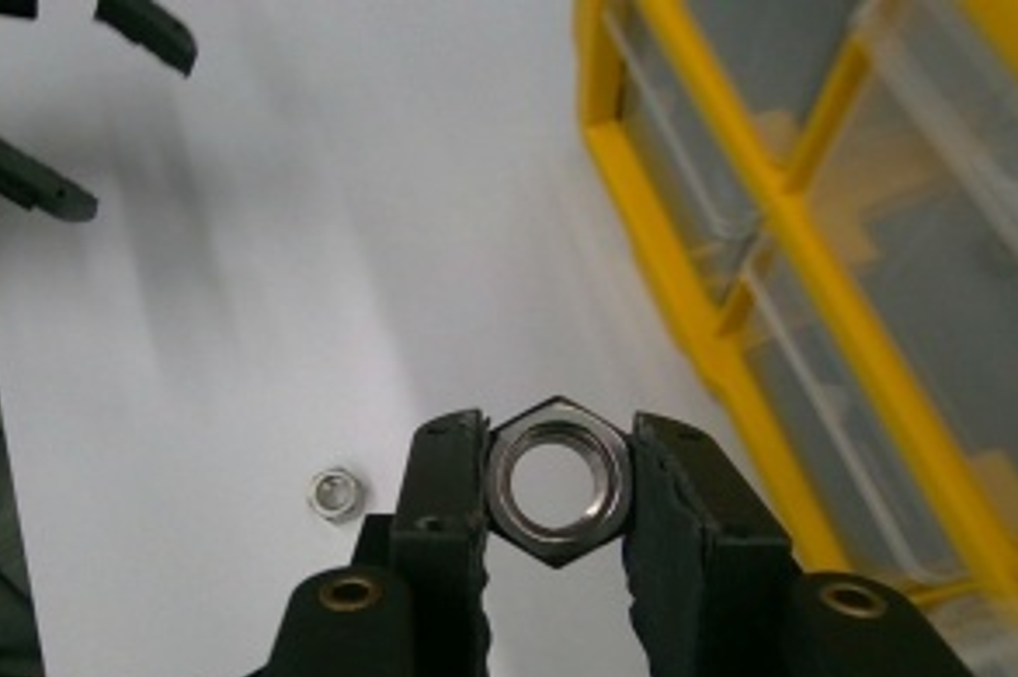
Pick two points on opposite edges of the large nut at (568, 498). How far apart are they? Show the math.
Actual size ~ 2.3 cm
Opposite edges: (525, 413), (594, 550)
Size in the image = sqrt((594 - 525)**2 + (550 - 413)**2) = 153 px
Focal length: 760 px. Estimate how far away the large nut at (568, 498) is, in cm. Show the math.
Distance = focal length * actual size / size in the image = 760 * 2.3 / 153 = 11.4 cm
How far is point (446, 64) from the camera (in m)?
0.421
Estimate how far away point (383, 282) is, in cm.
37.1
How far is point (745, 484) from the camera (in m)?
0.085
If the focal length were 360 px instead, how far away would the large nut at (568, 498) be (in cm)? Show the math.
Distance = focal length * actual size / size in the image = 360 * 2.3 / 153 = 5.4 cm
